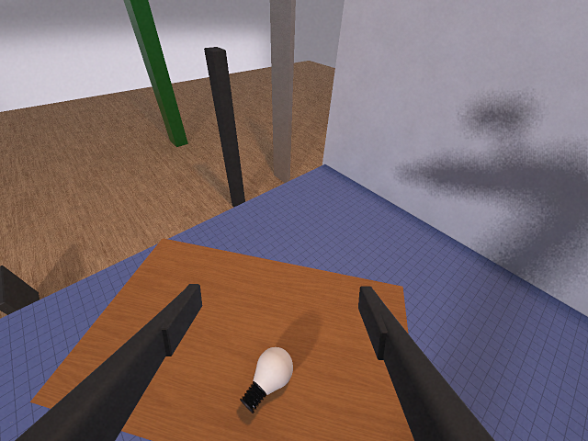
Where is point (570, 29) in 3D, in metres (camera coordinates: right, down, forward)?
(0.372, -0.257, 0.333)

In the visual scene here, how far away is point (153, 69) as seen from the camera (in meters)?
2.042

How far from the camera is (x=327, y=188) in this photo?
0.710 m

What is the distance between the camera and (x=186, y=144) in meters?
2.571

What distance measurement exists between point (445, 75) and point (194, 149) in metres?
2.465

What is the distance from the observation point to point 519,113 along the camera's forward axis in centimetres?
40.6

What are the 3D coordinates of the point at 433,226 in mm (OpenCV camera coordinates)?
(346, 15, 614)

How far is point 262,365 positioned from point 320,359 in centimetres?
10.0

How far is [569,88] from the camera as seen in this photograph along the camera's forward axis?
35.6 cm

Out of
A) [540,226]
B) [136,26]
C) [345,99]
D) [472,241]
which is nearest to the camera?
[540,226]

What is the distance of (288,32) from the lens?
1.404 metres

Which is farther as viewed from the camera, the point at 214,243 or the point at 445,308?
the point at 214,243

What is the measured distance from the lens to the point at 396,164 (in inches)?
24.23

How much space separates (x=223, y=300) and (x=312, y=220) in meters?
0.279

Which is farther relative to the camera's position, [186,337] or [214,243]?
[214,243]

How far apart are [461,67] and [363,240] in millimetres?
370

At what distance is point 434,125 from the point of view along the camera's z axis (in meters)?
0.511
